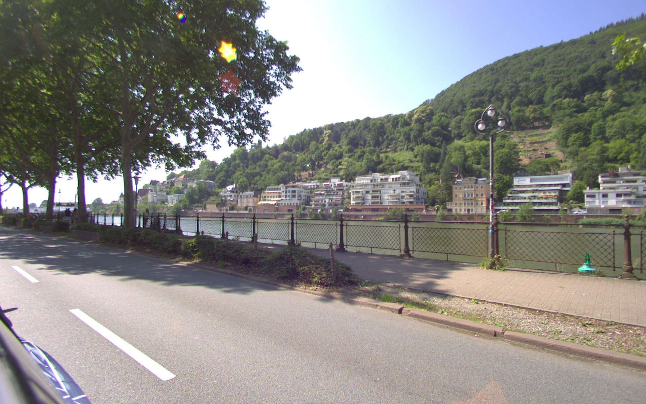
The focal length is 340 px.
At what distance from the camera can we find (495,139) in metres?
8.29

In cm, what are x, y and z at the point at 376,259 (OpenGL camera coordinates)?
(176, -170, -1014)

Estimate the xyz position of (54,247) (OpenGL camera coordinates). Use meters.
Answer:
(-11.26, -1.92, -14.30)

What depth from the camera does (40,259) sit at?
10.5 meters

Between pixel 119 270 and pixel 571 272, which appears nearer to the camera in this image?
pixel 571 272

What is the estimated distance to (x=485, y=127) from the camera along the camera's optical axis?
27.4 feet

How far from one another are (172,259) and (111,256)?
2692mm

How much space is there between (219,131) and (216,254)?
16186mm

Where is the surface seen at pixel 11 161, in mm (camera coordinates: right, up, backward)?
(-41551, 5220, -45516)

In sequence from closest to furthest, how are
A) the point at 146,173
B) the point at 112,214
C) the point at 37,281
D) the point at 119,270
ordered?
1. the point at 37,281
2. the point at 119,270
3. the point at 112,214
4. the point at 146,173

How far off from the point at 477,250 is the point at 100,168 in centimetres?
4528

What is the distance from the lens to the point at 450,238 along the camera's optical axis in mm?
9299

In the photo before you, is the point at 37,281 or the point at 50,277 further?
the point at 50,277

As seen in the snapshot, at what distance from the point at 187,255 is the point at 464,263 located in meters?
8.27

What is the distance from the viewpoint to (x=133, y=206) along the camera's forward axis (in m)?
19.9

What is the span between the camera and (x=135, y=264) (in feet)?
32.6

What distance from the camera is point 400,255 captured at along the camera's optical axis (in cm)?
1033

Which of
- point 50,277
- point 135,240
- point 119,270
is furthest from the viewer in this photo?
point 135,240

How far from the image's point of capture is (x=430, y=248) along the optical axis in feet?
31.6

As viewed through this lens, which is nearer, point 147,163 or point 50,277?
point 50,277

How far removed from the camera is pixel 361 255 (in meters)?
10.9

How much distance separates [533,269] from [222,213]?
43.4ft

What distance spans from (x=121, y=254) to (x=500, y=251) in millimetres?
12492
